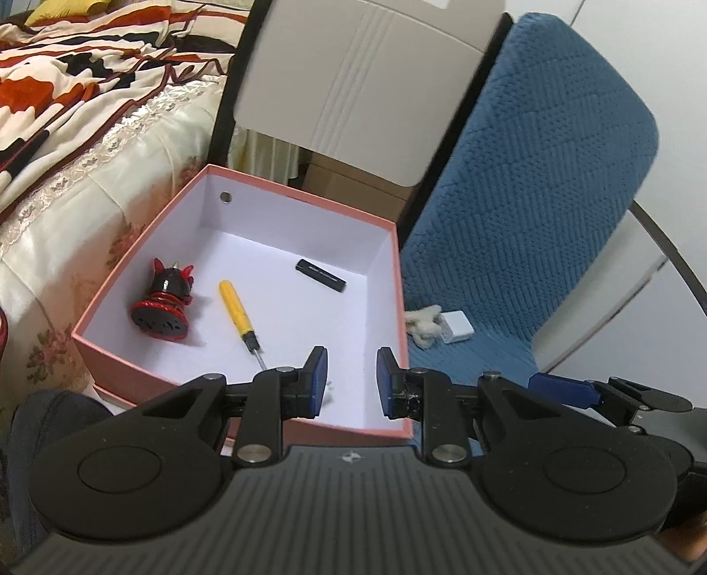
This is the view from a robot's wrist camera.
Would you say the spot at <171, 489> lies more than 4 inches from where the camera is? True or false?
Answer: false
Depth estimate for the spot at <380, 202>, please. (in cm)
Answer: The camera is 119.3 centimetres from the spot at <380, 202>.
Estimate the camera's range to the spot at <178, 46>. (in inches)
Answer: It's 27.6 inches away.
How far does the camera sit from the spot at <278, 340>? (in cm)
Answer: It's 43.5 centimetres away.
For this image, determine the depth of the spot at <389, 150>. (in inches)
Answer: The camera is 18.0 inches from the spot at <389, 150>.
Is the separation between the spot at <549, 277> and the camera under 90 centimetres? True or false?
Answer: true
